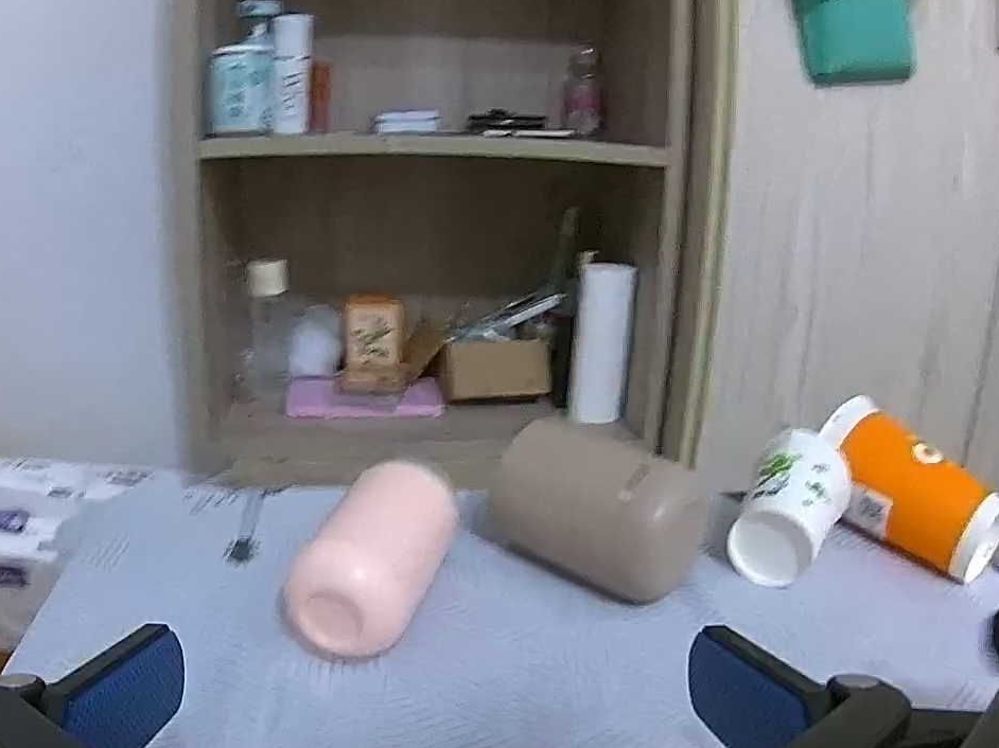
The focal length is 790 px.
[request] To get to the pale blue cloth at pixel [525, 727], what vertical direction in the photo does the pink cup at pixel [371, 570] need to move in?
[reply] down
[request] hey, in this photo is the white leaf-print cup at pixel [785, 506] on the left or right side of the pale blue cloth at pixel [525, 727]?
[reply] right
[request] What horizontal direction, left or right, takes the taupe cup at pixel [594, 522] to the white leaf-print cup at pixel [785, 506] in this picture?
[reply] right
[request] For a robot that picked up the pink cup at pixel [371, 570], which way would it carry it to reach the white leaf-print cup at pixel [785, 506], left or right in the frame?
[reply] right
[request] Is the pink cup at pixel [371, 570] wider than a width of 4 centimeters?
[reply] yes
